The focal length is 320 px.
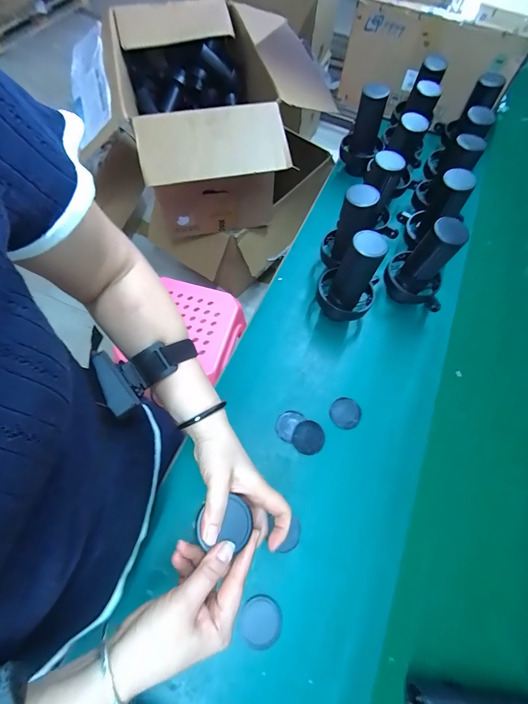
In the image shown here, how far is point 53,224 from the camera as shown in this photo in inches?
8.40

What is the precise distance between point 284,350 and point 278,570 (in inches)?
13.03

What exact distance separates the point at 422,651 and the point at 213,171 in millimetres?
956

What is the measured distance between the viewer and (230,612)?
0.269 m

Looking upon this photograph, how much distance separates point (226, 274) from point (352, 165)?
2.167 ft

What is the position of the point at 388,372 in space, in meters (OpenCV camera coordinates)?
(0.223, 0.037, 0.576)

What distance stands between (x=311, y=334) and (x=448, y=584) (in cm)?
42.2

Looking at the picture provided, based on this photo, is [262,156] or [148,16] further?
[148,16]

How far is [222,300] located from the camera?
0.927 metres

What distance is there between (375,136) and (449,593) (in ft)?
2.850

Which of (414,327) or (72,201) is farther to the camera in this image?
(414,327)

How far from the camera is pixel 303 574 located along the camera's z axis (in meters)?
0.450

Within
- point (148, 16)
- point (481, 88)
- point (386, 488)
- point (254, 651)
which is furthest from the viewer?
point (148, 16)

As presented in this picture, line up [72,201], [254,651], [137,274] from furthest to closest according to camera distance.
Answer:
[254,651] → [137,274] → [72,201]

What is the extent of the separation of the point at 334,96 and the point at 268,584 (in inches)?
47.20

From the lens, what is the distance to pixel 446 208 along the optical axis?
0.560 metres

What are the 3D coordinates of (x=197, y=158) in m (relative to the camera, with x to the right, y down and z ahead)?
(-0.160, -0.463, 0.766)

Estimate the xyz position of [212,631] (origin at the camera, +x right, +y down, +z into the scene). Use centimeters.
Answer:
(-4.1, 22.3, 25.6)

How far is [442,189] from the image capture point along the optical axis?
560 mm

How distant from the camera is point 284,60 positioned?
105.7 cm

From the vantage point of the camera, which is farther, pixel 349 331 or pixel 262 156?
pixel 262 156

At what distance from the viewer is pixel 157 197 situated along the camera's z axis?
1.006 meters

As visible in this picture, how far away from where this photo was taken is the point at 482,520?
0.463m
